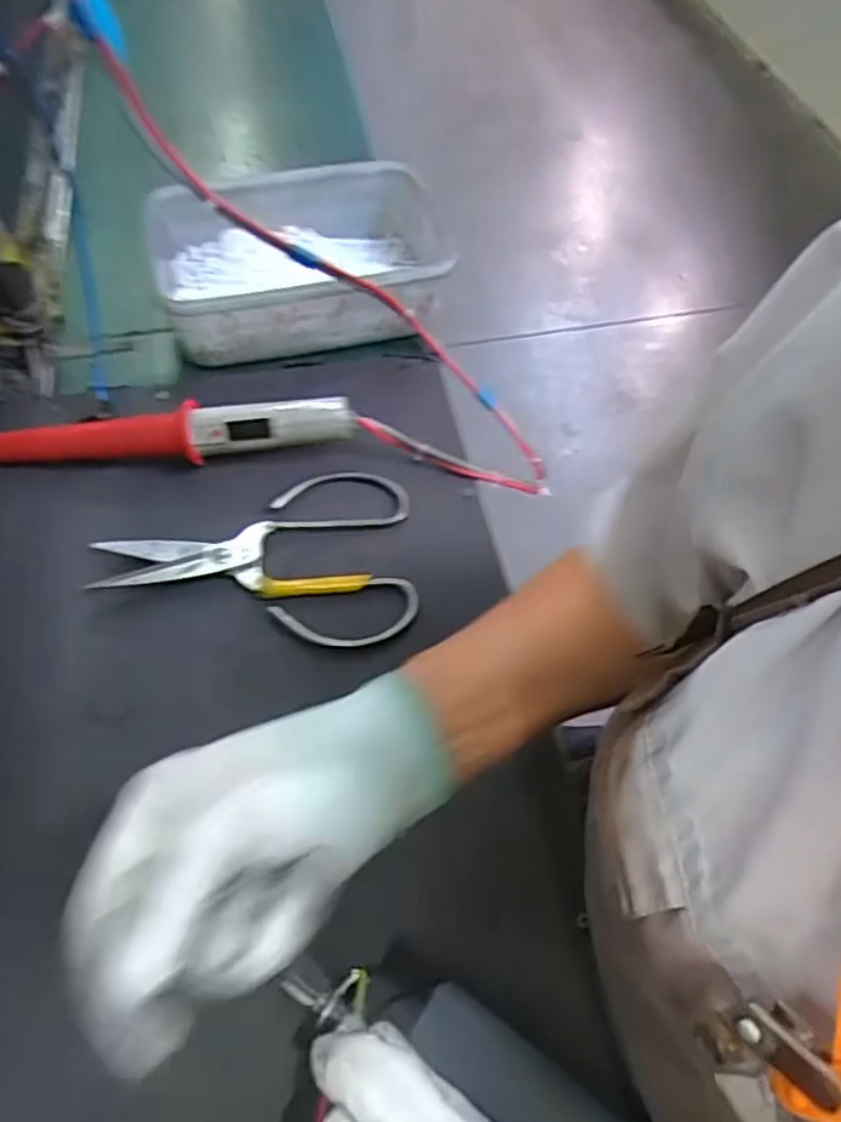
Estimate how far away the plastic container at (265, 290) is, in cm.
59.5
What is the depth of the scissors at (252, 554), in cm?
47.3
